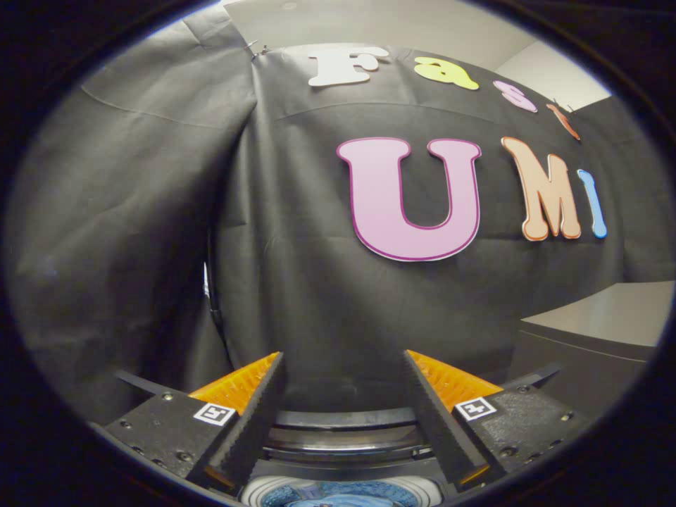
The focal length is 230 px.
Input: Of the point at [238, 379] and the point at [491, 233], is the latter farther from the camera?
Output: yes
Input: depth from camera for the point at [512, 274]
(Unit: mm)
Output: 366 mm
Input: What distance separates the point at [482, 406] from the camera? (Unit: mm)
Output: 55 mm
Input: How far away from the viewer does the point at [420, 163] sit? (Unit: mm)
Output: 390 mm
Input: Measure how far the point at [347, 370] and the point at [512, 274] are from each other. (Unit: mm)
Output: 394 mm
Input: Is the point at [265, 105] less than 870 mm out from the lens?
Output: yes
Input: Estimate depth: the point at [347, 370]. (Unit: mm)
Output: 383 mm
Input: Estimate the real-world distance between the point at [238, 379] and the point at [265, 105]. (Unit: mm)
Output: 562 mm
